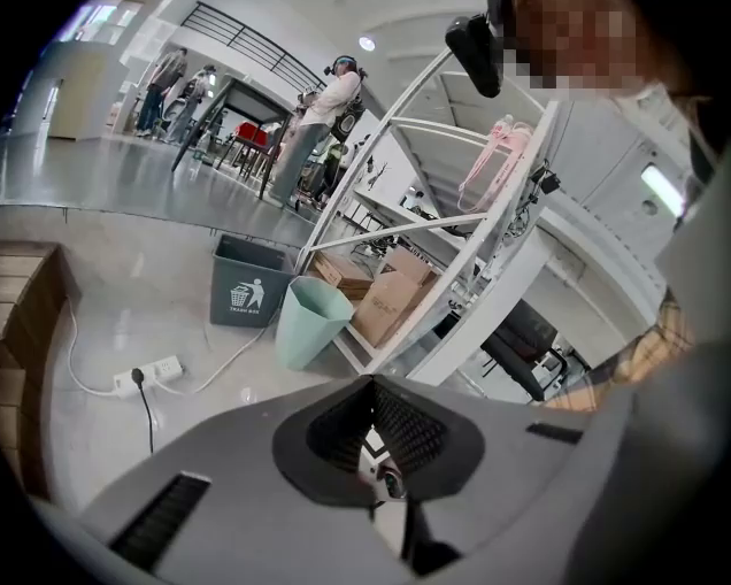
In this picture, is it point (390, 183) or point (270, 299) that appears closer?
point (270, 299)

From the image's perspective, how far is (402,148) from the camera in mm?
722

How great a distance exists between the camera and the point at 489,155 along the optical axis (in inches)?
14.32

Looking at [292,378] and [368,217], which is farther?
[368,217]

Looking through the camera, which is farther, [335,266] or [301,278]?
[335,266]

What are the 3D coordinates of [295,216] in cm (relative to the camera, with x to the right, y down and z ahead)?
(-62.3, -67.8, 141.6)

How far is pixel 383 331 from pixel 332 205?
56.5 cm

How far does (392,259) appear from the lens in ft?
1.90

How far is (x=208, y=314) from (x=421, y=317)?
74.3 centimetres

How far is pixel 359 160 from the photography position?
625 millimetres

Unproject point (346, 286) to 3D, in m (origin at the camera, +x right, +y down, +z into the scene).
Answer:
(-0.084, -0.025, 0.762)

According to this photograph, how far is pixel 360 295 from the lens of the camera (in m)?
0.87

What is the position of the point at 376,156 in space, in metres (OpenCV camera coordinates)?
(0.268, -3.415, 3.686)

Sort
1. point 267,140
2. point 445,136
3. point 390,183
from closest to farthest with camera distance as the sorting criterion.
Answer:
point 445,136 < point 267,140 < point 390,183

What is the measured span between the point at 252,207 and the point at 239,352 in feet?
3.25

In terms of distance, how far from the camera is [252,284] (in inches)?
19.29

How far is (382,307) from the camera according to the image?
0.61m

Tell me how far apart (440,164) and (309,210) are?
71.98 inches

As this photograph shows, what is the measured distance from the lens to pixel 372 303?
0.63 meters

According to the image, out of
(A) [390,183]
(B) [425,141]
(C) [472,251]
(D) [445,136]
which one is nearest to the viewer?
(C) [472,251]

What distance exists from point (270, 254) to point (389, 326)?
525mm

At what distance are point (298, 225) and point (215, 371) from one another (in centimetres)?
114.4

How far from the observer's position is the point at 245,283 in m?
0.47
